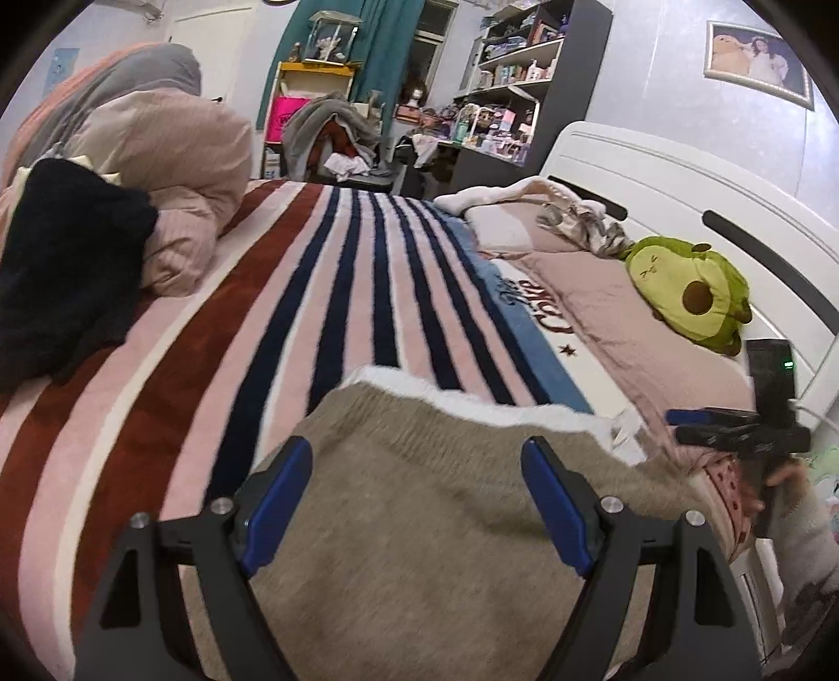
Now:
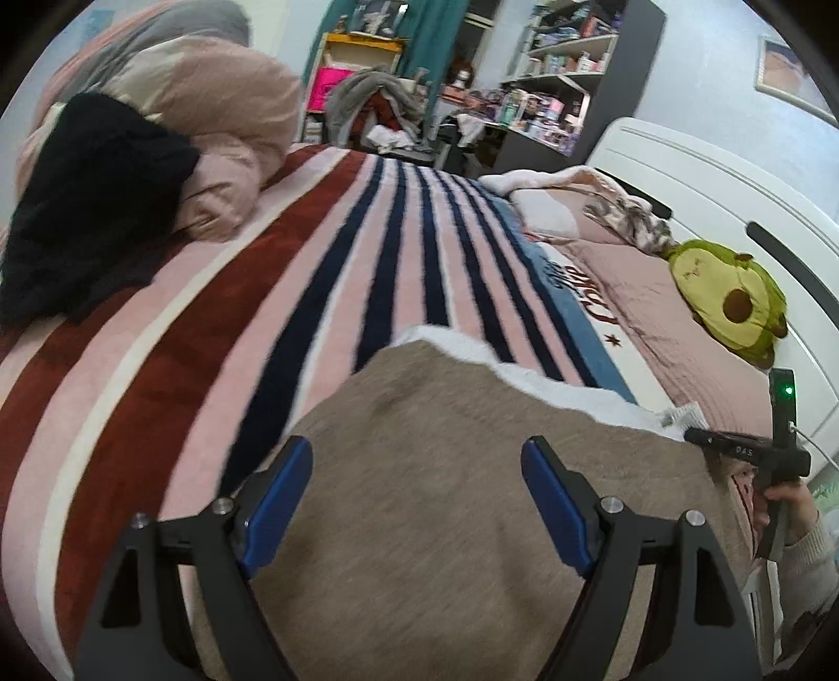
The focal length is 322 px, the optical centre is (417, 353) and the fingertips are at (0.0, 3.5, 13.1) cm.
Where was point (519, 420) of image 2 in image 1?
[451, 451]
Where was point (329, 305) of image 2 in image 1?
[285, 350]
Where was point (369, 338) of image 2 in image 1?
[320, 381]
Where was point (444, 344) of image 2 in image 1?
[383, 383]
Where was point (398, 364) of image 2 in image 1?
[342, 406]
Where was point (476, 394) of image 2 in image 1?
[409, 430]
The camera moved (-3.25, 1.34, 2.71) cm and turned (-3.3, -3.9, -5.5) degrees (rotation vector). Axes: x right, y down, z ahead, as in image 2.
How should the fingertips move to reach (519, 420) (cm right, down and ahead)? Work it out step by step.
Same point in image 1: (451, 451)
Lens distortion: too large to triangulate
Depth by eye ~ 21.4 cm
Right of the camera ~ 7.1 cm
Down from the camera ~ 4.6 cm
Offset = (right, down, depth) - fingertips = (7.1, 4.6, 21.4) - (0.0, 3.5, 13.1) = (7.1, 1.1, 8.3) cm
Between the fingers? no
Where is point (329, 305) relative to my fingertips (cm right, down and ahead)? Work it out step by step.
Same point in image 1: (285, 350)
Lens distortion: too large to triangulate
Depth by eye ~ 32.0 cm
Right of the camera ~ -9.0 cm
Down from the camera ~ -5.0 cm
Offset = (right, down, depth) - fingertips = (-9.0, -5.0, 32.0) - (0.0, 3.5, 13.1) = (-9.0, -8.5, 18.9) cm
Between the fingers? no
